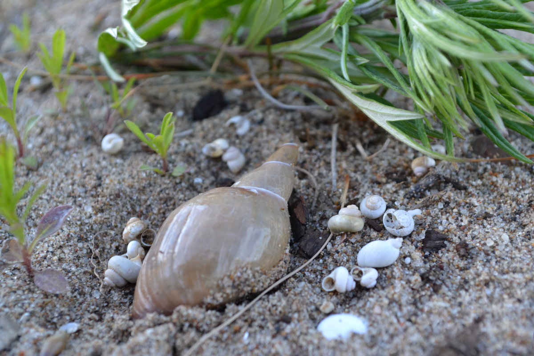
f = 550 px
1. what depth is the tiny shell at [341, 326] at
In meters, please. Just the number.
0.100
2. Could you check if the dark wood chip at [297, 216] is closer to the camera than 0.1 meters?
no
